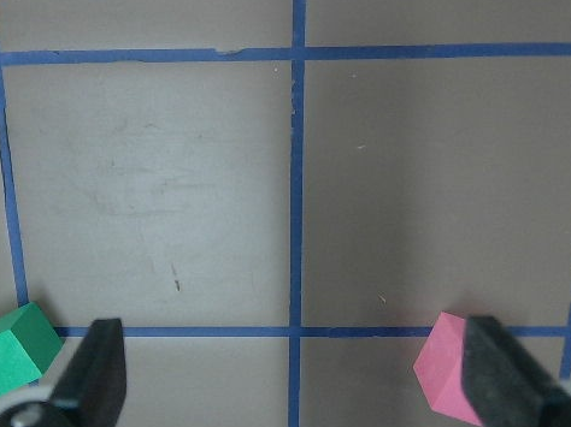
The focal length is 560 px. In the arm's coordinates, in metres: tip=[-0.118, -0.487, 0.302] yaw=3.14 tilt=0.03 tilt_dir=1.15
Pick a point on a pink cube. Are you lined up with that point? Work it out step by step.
Pink cube: pixel (439, 362)
Going straight down, the gripper lands at: (279, 153)
Error right in the image ~ 0.126 m
Error up in the image ~ -0.167 m
Image right, in the arm's axes = (cos(yaw), sin(yaw)) = (cos(3.14), sin(3.14)) = (-1.000, 0.002)
Image up, in the arm's axes = (-sin(yaw), cos(yaw)) = (-0.002, -1.000)
Move = error right * image right + error up * image up = 0.126 * (-1.000, 0.002) + (-0.167) * (-0.002, -1.000) = (-0.126, 0.167) m
Goal = tip + move = (-0.118, -0.487) + (-0.126, 0.167) = (-0.244, -0.320) m
Length of the move = sqrt((-0.126)**2 + 0.167**2) = 0.209 m
Lined up (within 0.02 m)? 0.209 >= 0.02, so no
